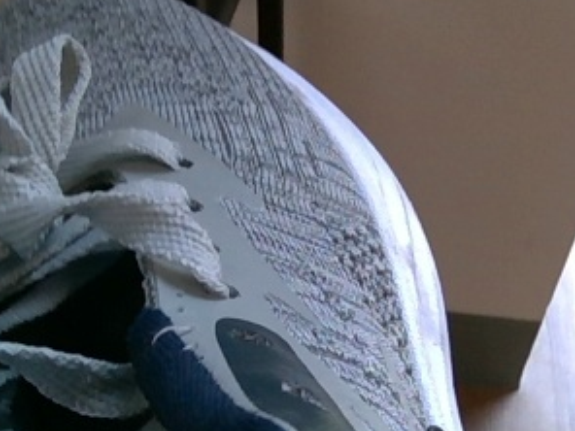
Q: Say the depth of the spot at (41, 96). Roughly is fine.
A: 0.13 m or so.
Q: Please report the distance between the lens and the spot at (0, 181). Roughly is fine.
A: 0.11 m, roughly.
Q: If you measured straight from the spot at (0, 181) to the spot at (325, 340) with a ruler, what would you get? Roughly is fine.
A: I get 0.05 m.
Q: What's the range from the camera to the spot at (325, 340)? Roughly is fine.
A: About 0.09 m.
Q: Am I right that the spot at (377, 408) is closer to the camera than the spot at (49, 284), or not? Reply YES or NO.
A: YES.
